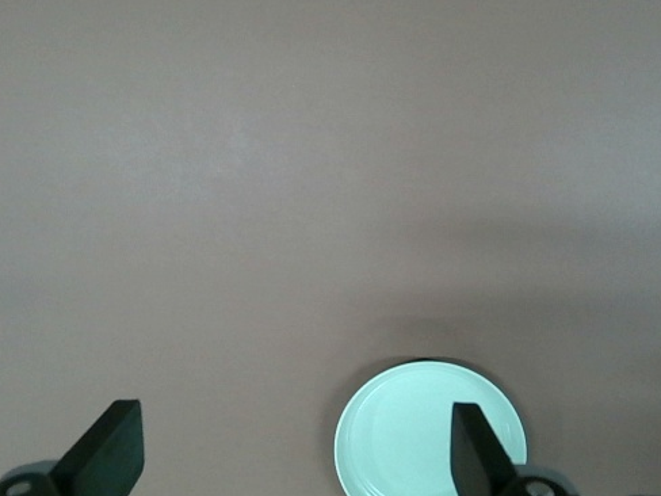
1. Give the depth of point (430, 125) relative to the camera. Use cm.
51.9 cm
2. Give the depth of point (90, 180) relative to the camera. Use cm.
53.7 cm
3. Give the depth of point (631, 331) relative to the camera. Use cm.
53.3 cm
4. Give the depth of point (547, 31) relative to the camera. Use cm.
50.6 cm
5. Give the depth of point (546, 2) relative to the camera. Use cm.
50.4 cm
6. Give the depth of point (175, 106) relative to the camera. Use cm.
52.5 cm
